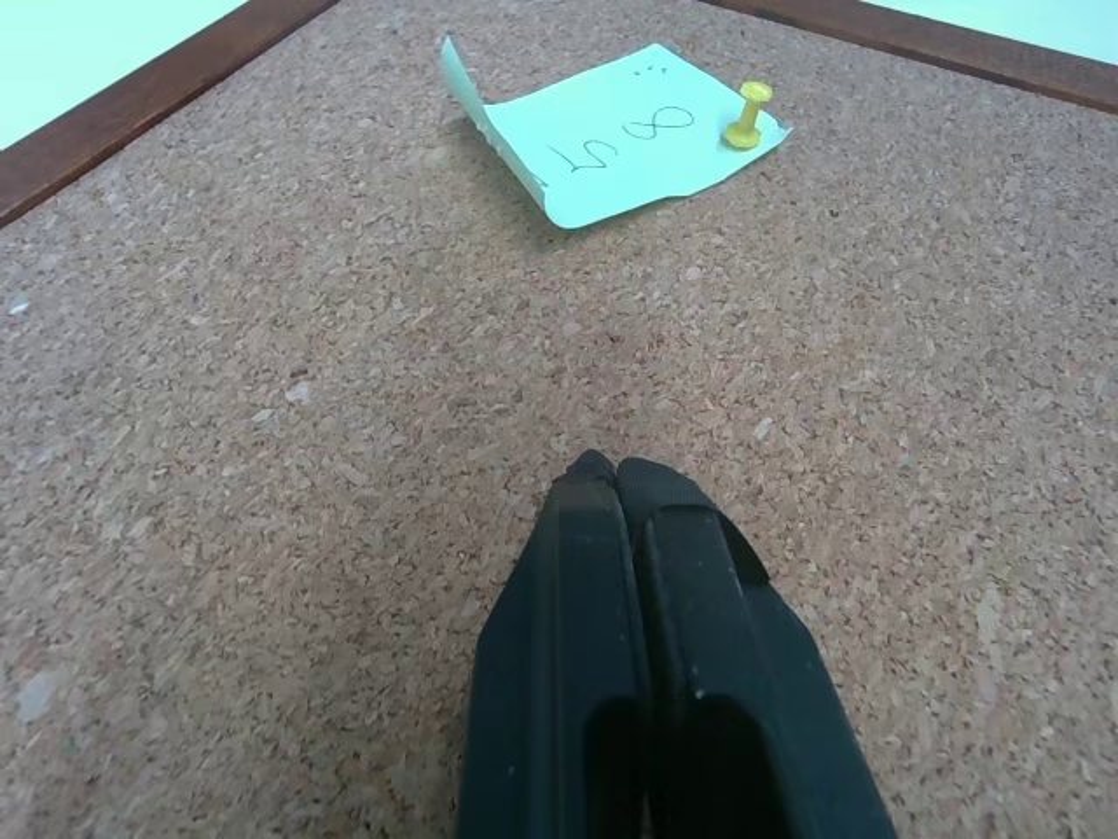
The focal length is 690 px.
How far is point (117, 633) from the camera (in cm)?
9.2
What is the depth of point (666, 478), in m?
0.094
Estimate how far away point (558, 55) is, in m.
0.174
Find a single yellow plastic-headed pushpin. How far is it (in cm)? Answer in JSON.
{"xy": [752, 117], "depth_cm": 14.6}
